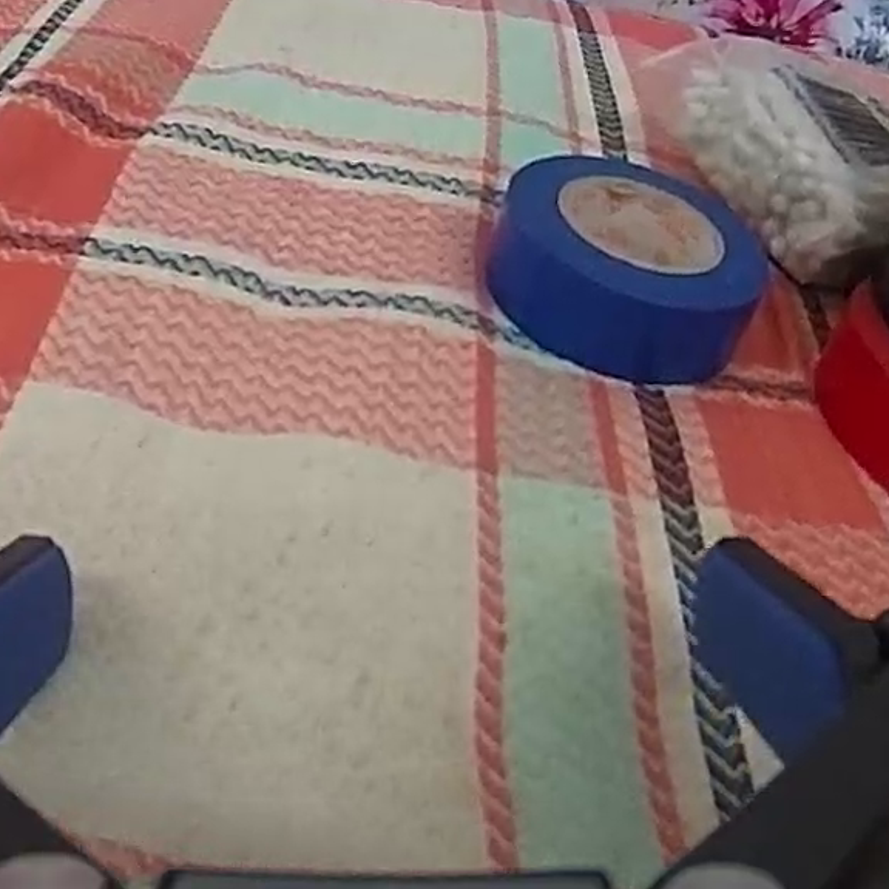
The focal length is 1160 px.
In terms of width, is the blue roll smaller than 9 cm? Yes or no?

yes

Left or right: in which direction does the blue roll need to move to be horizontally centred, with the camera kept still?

left

